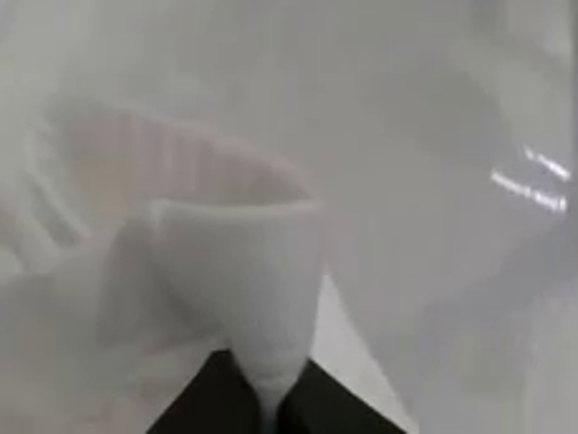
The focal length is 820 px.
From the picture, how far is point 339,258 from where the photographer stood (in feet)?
0.933

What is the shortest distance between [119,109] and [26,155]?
0.129ft

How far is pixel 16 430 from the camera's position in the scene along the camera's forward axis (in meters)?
0.194

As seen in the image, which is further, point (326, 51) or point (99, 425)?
point (326, 51)

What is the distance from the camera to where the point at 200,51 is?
300mm

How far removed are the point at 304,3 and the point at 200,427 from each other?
286mm

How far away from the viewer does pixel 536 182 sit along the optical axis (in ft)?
1.193

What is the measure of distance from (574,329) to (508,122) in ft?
0.322

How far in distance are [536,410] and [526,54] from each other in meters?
0.186

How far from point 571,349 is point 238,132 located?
0.151 meters

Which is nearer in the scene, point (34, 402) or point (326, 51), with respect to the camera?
point (34, 402)

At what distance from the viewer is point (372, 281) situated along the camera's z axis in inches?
11.29

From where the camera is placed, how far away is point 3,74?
0.821ft

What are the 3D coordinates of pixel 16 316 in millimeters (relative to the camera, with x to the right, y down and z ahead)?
(-72, 26, 207)

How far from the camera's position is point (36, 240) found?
22.2 cm

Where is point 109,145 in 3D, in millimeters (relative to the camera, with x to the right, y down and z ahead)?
(-57, -23, 254)

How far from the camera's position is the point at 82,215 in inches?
9.21

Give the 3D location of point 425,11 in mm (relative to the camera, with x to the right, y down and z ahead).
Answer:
(60, -93, 386)

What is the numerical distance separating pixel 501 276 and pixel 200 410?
0.833 feet

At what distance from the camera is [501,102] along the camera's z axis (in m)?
0.381
